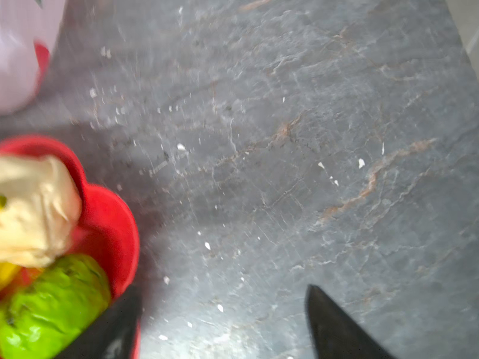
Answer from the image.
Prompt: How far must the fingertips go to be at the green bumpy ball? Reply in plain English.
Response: The green bumpy ball is located 0.126 meters from the end effector's fingertips.

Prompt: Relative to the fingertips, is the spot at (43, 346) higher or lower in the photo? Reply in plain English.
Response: The spot at (43, 346) is lower in the photo.

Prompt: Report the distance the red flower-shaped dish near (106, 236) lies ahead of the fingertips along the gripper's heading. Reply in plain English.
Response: The gripper's remaining advance to be level with the red flower-shaped dish is 0.095 meters.

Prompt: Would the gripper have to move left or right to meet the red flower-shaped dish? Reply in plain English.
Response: The lateral correction needed for the red flower-shaped dish is to the left.

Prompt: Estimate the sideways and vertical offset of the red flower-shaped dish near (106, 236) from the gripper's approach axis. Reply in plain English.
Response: The alignment correction needed for the red flower-shaped dish near (106, 236) in the gripper's own frame is 0.116 meters left and 0.051 meters down.

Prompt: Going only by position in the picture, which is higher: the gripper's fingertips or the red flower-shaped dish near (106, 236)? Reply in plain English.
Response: In the picture, the red flower-shaped dish near (106, 236) appears higher than the gripper's fingertips.

